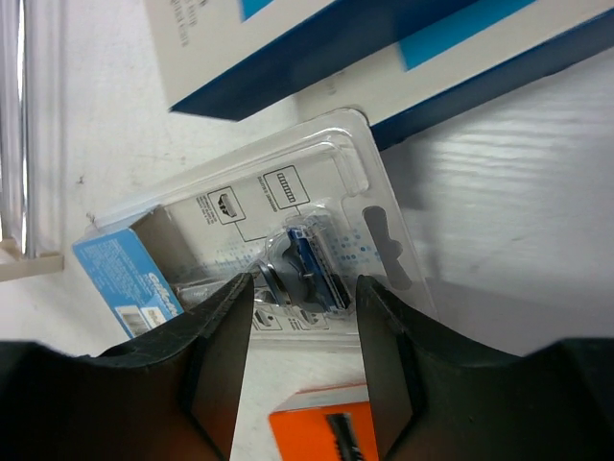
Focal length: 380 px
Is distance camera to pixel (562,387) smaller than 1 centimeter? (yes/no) No.
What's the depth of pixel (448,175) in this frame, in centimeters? 14.3 centimeters.
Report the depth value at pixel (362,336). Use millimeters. 127 millimeters.
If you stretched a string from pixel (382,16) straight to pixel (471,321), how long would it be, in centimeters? 11.0 centimeters.
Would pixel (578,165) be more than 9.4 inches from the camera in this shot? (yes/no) No.
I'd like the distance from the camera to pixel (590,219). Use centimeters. 11.9 centimeters.
